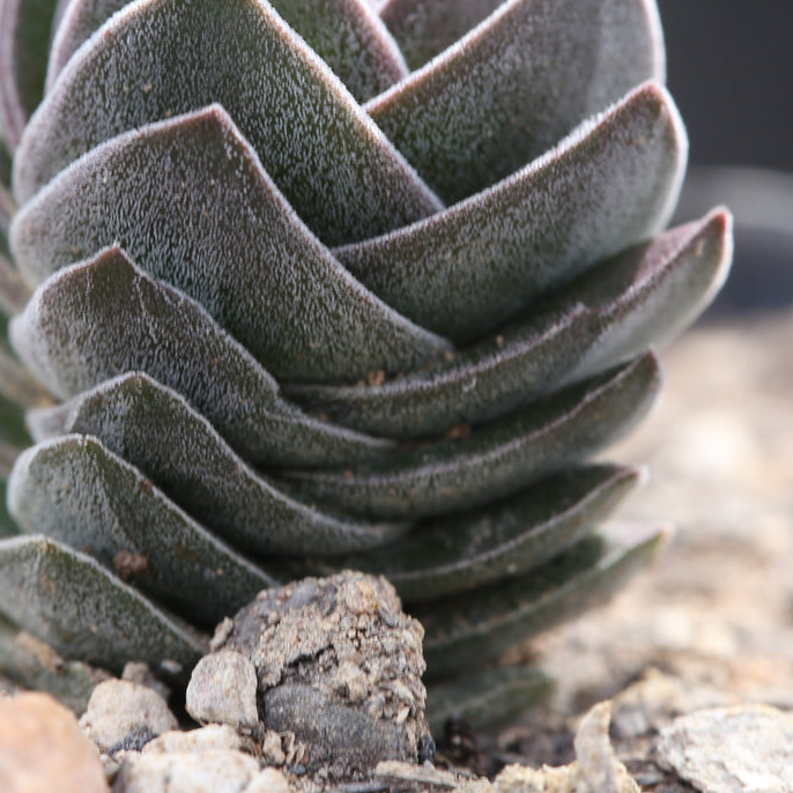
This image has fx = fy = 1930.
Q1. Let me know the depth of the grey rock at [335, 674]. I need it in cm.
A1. ~8.2 cm

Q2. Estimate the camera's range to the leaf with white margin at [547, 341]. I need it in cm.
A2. ~8.6 cm

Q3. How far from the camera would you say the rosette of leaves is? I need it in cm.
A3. ~8.2 cm

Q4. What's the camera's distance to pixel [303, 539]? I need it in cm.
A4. ~8.8 cm

